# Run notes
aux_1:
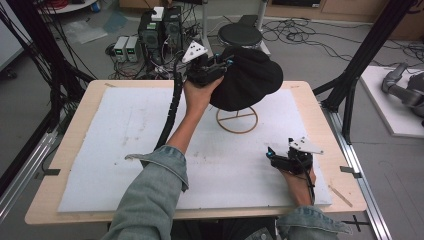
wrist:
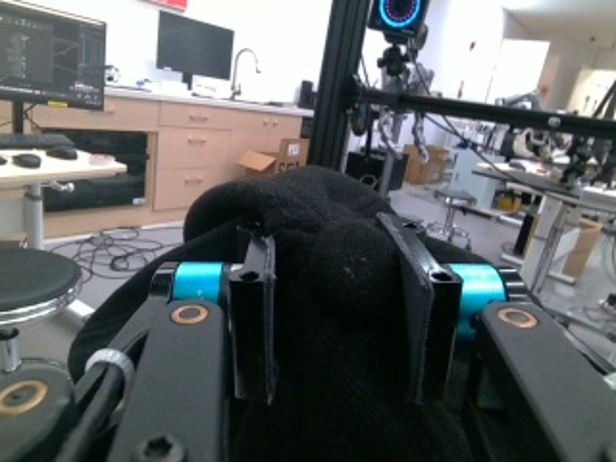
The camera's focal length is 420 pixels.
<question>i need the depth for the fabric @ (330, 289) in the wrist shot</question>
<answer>0.09 m from the camera.</answer>
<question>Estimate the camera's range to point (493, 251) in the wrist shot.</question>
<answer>Looks like 3.62 m.</answer>
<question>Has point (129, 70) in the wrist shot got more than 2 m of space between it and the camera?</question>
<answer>yes</answer>
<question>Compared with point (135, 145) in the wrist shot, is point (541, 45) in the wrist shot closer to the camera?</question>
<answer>no</answer>
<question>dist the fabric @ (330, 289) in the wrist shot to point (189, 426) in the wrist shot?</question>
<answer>My estimate is 0.05 m.</answer>
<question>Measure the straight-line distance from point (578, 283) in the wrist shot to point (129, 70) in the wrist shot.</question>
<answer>Estimated: 3.43 m.</answer>
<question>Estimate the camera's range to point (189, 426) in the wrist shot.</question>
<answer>About 0.05 m.</answer>
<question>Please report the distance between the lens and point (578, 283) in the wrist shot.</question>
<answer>The camera is 3.05 m from point (578, 283) in the wrist shot.</answer>
